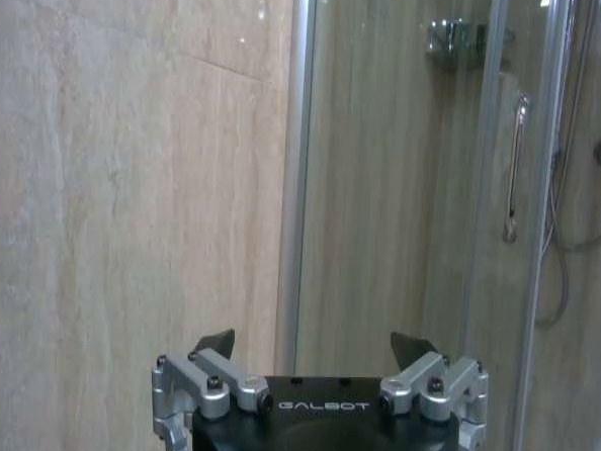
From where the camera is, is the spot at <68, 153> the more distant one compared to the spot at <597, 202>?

no

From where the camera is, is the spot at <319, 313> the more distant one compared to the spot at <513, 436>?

yes

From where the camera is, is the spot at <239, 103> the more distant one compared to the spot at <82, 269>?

yes

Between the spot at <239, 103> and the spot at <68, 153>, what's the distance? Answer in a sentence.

That's roughly 289mm.

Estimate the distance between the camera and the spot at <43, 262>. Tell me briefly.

Roughly 433mm.

